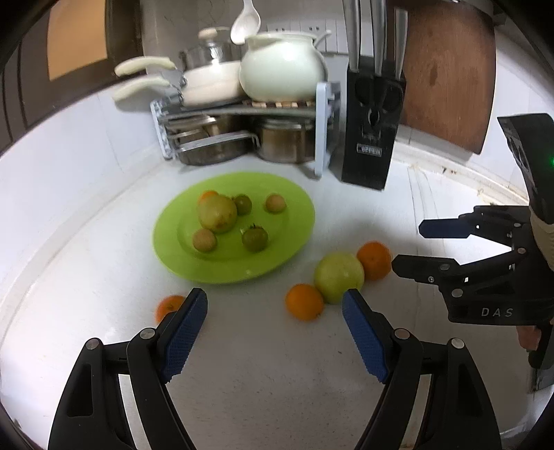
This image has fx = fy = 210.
7.9 cm of clearance, enough for the large yellow-green fruit near <216, 210>?
1. Yes
2. No
Answer:
1
Which of the lime green plate and the dish rack is at the greater distance from the camera?
1. the dish rack
2. the lime green plate
Answer:
1
What's the z-distance of the large yellow-green fruit near <216, 210> from the camera?
1. 50.7 cm
2. 24.4 cm
3. 105.3 cm
Answer:
2
